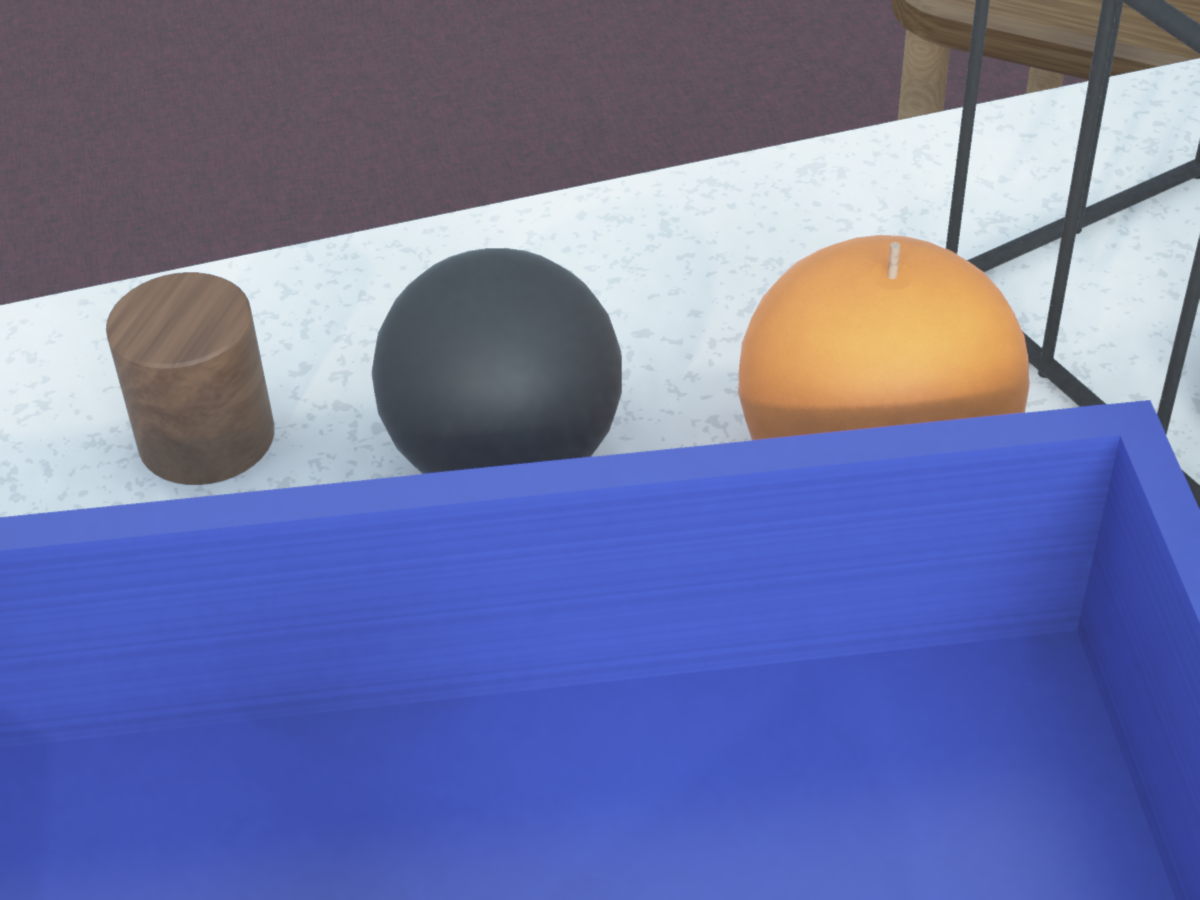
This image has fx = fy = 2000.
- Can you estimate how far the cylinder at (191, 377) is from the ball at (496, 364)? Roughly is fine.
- 9cm
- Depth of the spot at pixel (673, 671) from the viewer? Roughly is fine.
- 51cm
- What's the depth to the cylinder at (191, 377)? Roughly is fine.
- 54cm
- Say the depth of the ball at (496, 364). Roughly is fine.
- 52cm
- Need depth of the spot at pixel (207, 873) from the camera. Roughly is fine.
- 48cm
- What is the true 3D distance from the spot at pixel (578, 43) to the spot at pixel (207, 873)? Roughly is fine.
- 159cm
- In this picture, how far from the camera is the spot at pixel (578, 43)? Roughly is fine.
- 199cm
